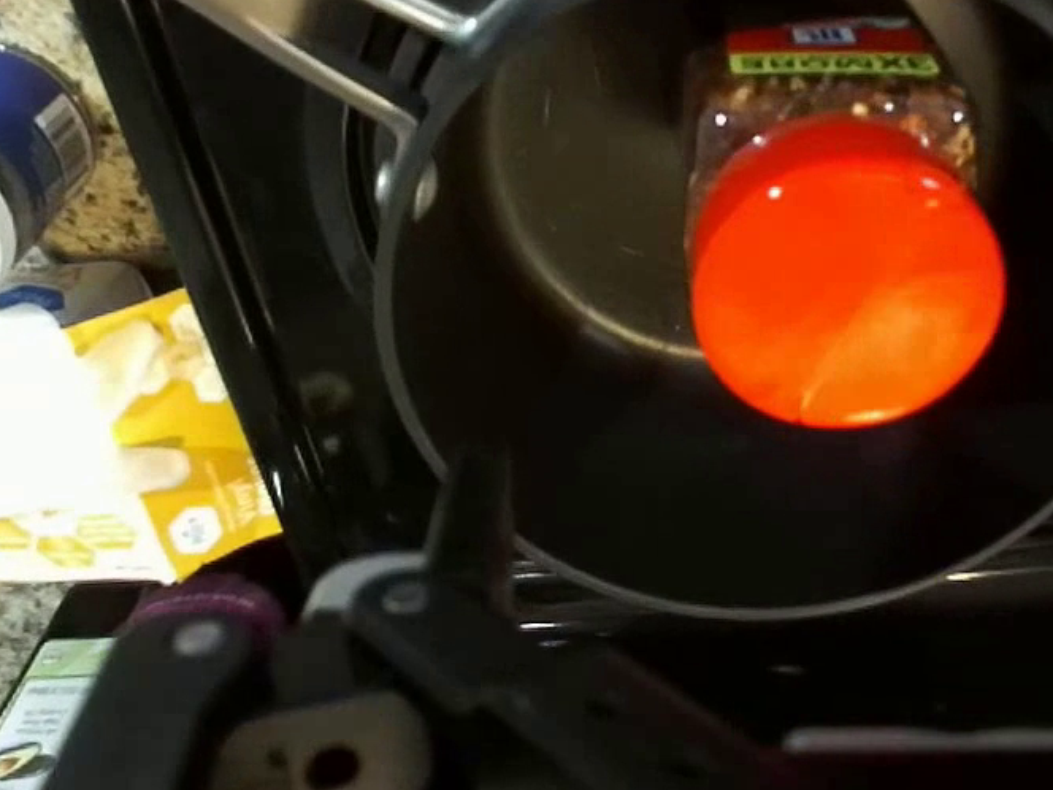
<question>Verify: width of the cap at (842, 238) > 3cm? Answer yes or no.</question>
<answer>yes</answer>
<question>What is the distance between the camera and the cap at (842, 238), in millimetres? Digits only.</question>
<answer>198</answer>
